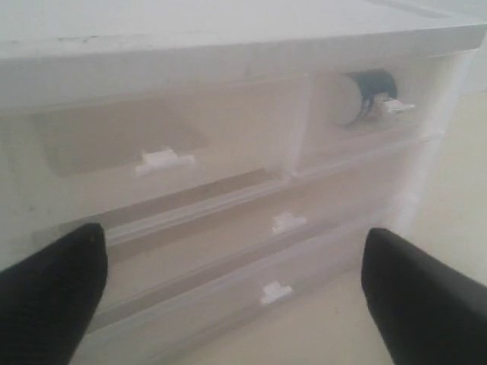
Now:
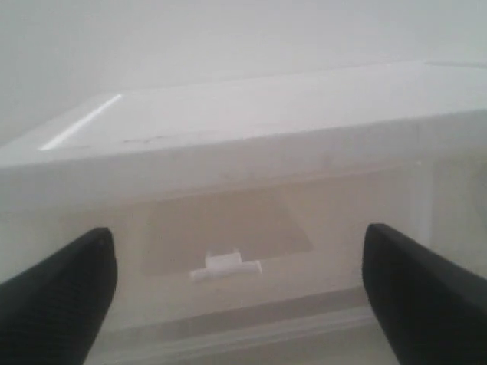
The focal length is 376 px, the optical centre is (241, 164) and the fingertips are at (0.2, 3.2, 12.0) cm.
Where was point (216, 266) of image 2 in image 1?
[156, 161]
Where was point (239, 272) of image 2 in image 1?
[177, 165]
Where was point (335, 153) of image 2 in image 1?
[254, 65]
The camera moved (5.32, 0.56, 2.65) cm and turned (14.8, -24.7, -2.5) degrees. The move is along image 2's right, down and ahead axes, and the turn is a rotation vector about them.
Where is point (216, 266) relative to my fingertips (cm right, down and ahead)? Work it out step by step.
In image 1: (156, 161)
Lens distortion: small
With the camera's turn undone = (156, 161) rotated by (-14.8, 24.7, 2.5) degrees = (319, 261)
Disparity in x = 319 - 216 = 103 px
Pixels from centre = 319 - 241 = 78 px
Depth = (focal length * move right - pixels from centre * move ahead) / disparity = (376 * 5.32 - 78 * 2.65) / 103 = (2000.32 - 206.7) / 103 = 1793.62 / 103 = 17.4 cm
Right of the camera = (x - centre x) * depth / focal length = (216 - 241) * 17.4 / 376 = -1.2 cm
Down from the camera = (y - centre y) * depth / focal length = (266 - 164) * 17.4 / 376 = 4.7 cm
Offset = (right, down, depth) - fingertips = (-1.2, 4.7, 17.4) - (0.2, 3.2, 12.0) = (-1.4, 1.5, 5.4) cm
Between the fingers? no
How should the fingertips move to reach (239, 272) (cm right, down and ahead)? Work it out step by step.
In image 1: (177, 165)
Lens distortion: small
With the camera's turn undone = (177, 165) rotated by (-14.8, 24.7, 2.5) degrees = (341, 268)
Disparity in x = 341 - 239 = 102 px
Pixels from centre = 341 - 241 = 100 px
Depth = (focal length * move right - pixels from centre * move ahead) / disparity = (376 * 5.32 - 100 * 2.65) / 102 = (2000.32 - 265) / 102 = 1735.32 / 102 = 17.0 cm
Right of the camera = (x - centre x) * depth / focal length = (239 - 241) * 17.0 / 376 = -0.1 cm
Down from the camera = (y - centre y) * depth / focal length = (272 - 164) * 17.0 / 376 = 4.9 cm
Offset = (right, down, depth) - fingertips = (-0.1, 4.9, 17.0) - (0.2, 3.2, 12.0) = (-0.3, 1.7, 5.0) cm
Between the fingers? no
